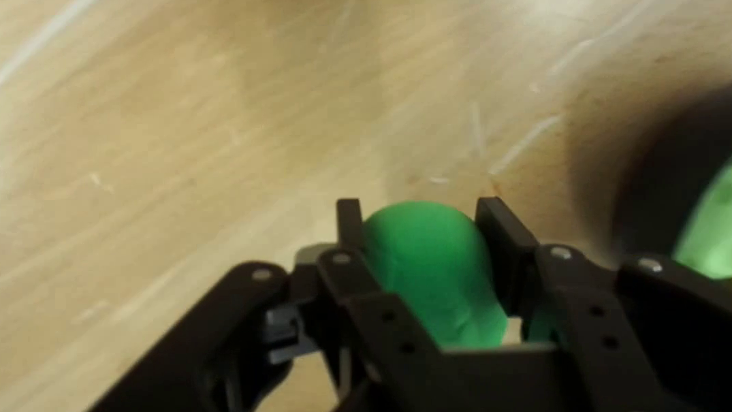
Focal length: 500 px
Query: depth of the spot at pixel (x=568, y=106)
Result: It's roughly 24.0 centimetres from the lens.
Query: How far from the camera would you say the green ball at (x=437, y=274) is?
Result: It's roughly 14.0 centimetres from the lens.
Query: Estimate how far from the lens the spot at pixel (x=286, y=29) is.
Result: Looks like 19.5 centimetres.
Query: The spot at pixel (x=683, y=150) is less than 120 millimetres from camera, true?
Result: No.
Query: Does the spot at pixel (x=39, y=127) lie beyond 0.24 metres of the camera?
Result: No.
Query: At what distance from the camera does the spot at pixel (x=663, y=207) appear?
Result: Maybe 21.8 centimetres.
